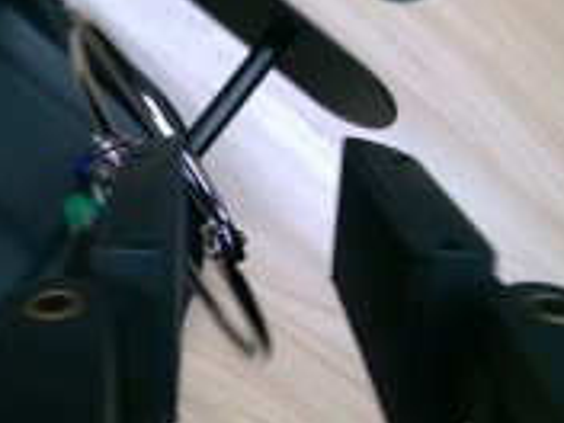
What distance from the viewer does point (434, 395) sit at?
0.083 m

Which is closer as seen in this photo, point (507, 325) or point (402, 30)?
point (507, 325)

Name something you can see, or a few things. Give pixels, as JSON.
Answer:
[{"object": "ring", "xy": [158, 113]}]

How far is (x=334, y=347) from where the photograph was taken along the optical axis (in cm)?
32.3

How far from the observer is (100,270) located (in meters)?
0.075

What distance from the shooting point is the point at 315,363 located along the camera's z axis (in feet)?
1.049

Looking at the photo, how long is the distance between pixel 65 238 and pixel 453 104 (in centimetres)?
19.3

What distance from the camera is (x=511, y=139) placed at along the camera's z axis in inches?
13.82

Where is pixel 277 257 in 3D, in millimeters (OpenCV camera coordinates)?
(-3, 21, 317)

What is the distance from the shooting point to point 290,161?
321mm

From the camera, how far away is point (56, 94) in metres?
0.292

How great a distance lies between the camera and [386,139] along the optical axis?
33.5 cm

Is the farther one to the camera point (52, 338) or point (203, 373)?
point (203, 373)

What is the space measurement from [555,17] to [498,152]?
0.253 feet

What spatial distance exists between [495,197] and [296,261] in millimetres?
103

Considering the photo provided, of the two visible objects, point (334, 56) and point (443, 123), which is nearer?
point (334, 56)

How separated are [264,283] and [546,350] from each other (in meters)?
0.249

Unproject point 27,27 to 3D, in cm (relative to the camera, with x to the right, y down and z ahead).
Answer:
(-11.1, -8.0, 28.9)
